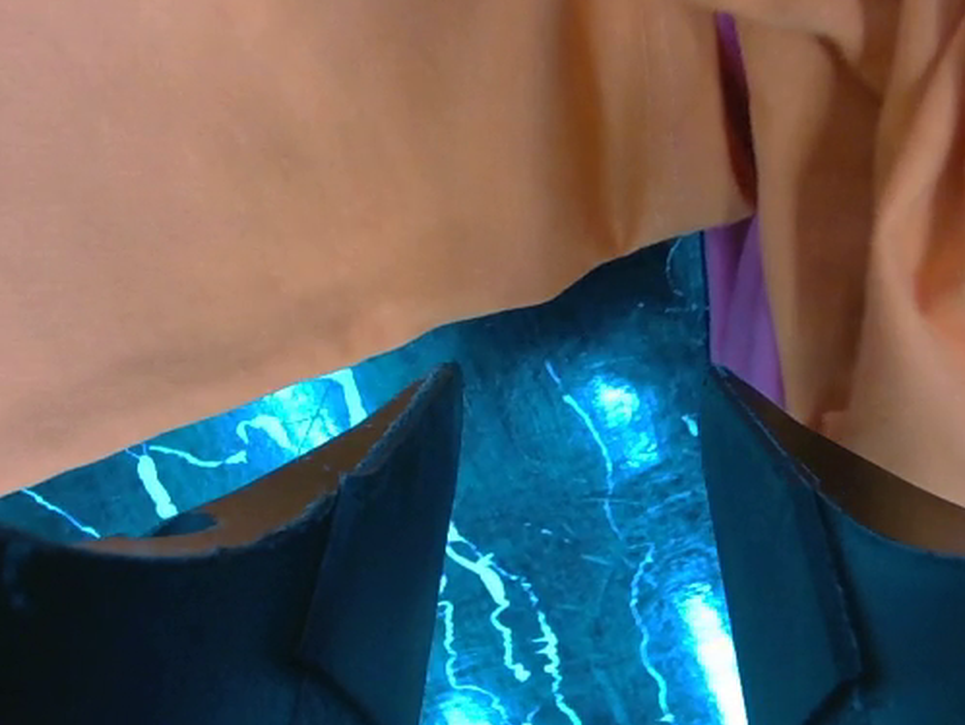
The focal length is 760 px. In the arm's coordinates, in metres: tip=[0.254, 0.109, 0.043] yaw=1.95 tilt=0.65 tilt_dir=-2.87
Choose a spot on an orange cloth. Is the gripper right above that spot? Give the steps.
Orange cloth: at (320, 88)
Where the gripper would land: (564, 331)
Error right in the image ≈ -0.051 m
Error up in the image ≈ 0.058 m
Image right, in the arm's axes = (cos(yaw), sin(yaw)) = (cos(1.95), sin(1.95)) = (-0.370, 0.929)
Image up, in the arm's axes = (-sin(yaw), cos(yaw)) = (-0.929, -0.370)
Move = error right × image right + error up × image up = -0.051 × (-0.370, 0.929) + 0.058 × (-0.929, -0.370) = (-0.035, -0.069) m
New position = tip + move = (0.254, 0.109) + (-0.035, -0.069) = (0.219, 0.040) m
Distance to move = √((-0.035)² + (-0.069)²) = 0.077 m
Lined up (within 0.02 m)? 0.077 ≥ 0.02, so no
